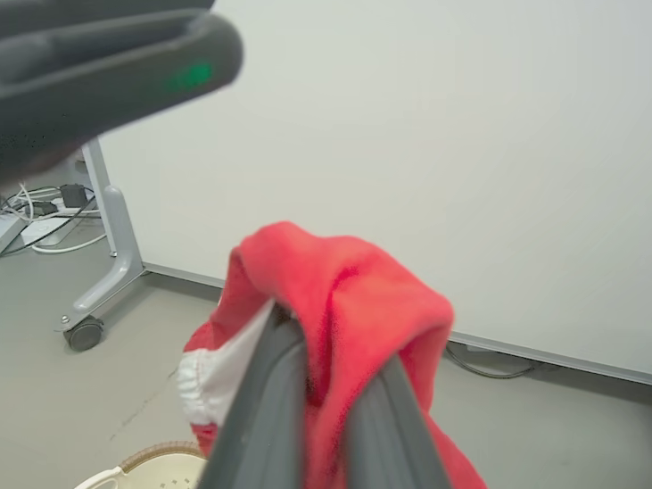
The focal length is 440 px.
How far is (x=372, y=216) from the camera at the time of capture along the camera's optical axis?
0.633 m

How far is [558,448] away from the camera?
601mm

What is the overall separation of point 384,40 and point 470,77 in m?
0.109

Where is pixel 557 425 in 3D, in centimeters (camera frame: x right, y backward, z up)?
(33.8, -63.3, -26.5)

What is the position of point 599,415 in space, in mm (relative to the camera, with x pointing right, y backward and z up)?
(410, -645, -256)

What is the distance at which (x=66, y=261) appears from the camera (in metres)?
1.032

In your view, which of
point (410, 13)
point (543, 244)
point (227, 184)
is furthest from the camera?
point (227, 184)

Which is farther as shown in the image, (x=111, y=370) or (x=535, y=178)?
(x=111, y=370)

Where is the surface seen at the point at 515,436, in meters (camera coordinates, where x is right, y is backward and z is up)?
(0.269, -0.619, -0.274)

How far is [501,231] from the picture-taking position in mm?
576

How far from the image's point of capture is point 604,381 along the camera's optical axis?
2.295 feet

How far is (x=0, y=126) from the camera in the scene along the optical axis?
0.067 m

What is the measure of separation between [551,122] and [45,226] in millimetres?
1197

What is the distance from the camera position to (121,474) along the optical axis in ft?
1.387

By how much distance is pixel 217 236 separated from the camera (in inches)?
30.05

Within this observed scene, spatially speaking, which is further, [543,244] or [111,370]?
[111,370]

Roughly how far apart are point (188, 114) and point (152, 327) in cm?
40.7

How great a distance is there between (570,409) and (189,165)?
0.705 m

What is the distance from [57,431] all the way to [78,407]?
1.76 inches

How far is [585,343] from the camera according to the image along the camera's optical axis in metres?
0.616

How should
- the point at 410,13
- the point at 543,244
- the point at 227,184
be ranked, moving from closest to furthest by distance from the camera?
the point at 410,13, the point at 543,244, the point at 227,184

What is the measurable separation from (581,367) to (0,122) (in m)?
0.739

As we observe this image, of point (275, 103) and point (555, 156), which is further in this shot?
point (275, 103)
